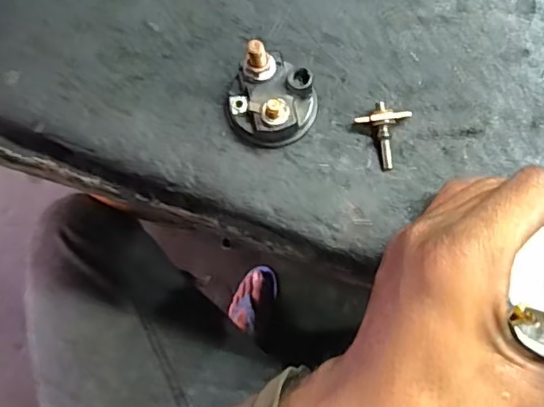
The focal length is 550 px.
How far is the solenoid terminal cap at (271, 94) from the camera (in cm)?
27.5
